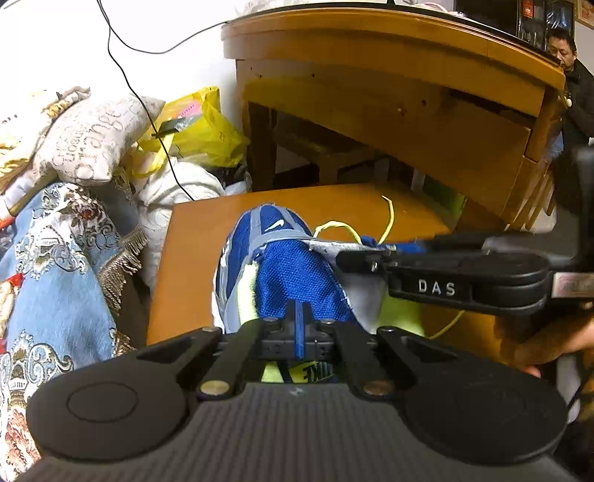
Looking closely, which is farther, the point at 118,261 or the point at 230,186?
the point at 230,186

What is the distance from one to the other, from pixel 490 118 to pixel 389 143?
0.178 meters

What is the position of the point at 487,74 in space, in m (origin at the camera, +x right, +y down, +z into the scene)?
(0.200, -0.176, 0.200)

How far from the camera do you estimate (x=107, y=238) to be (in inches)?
14.32

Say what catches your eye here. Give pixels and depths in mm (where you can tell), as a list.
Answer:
- blue mesh shoe (290, 267)
- black cable (147, 111)
- big wooden table (390, 55): 247 mm
- yellow bag (208, 125): 661 mm
- person (568, 55)
- small wooden table (193, 259): 316 mm

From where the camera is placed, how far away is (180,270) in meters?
0.302

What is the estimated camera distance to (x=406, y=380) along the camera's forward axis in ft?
0.219

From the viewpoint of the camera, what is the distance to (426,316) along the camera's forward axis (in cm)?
25.7

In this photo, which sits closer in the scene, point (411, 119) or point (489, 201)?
point (489, 201)

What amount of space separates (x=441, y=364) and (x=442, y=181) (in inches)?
14.25

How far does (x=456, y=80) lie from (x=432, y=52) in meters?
0.040

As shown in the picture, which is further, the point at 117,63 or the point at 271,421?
the point at 117,63

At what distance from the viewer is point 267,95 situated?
64.6cm

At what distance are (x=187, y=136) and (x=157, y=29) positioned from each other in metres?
0.433

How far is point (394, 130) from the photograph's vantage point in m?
0.385

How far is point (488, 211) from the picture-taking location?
0.321 m

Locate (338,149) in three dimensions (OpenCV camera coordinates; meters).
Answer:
(0.121, -0.272, 0.782)

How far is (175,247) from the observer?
1.095 feet
